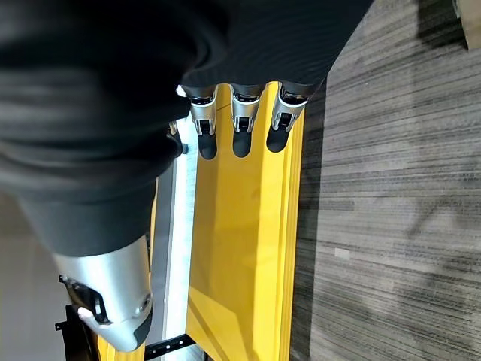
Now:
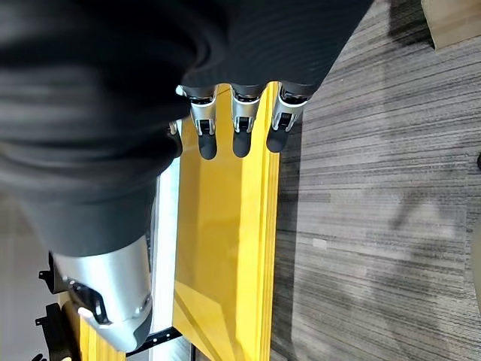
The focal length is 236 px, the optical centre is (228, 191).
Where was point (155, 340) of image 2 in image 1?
[168, 347]
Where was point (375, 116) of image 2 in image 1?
[403, 121]
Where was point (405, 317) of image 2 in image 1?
[436, 334]
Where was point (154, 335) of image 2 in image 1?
[167, 342]
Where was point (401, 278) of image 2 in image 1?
[432, 293]
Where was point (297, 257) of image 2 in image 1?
[318, 267]
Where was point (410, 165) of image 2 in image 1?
[443, 173]
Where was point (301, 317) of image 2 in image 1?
[320, 330]
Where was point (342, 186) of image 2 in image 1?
[366, 193]
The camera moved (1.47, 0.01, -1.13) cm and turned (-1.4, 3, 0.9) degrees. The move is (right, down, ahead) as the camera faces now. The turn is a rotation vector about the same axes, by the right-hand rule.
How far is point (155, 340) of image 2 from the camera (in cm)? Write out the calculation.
Match in image 1: (168, 347)
Lens distortion: small
With the camera's turn undone = (168, 347) rotated by (1.4, -3, -0.9) degrees = (158, 342)
Shift in x = 158 - 155 = 3 px, too small to triangulate
Estimated depth ≈ 84.6 cm
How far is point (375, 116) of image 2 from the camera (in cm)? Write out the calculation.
Match in image 1: (403, 121)
Lens distortion: small
With the camera's turn undone = (403, 121) rotated by (1.4, -3, -0.9) degrees = (385, 115)
Shift in x = 385 - 375 = 10 px
Pixels from centre = 385 - 228 = 157 px
Depth = (focal length · move right - pixels from centre · move ahead) / shift = (236 · 1.47 - 157 · (-1.13)) / 10 = (346.92 - (-177.41)) / 10 = 524.33 / 10 = 52.4 cm
